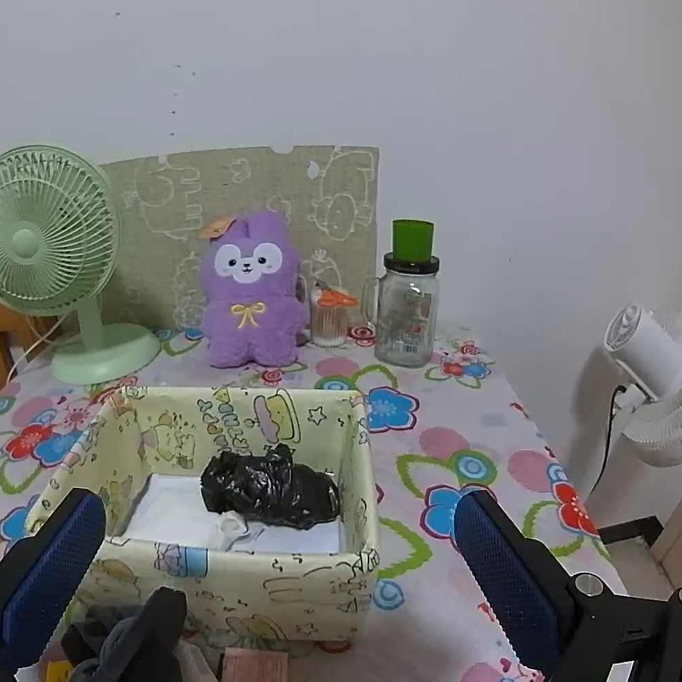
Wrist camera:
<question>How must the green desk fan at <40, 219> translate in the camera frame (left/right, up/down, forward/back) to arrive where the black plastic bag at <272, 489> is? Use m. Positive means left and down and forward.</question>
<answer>[-0.259, 0.252, -0.098]</answer>
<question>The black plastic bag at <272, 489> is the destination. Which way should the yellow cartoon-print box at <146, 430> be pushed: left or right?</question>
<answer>right</answer>
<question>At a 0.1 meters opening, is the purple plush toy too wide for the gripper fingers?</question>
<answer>yes</answer>
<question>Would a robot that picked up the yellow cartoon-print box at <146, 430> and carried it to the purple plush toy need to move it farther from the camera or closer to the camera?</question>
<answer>farther</answer>
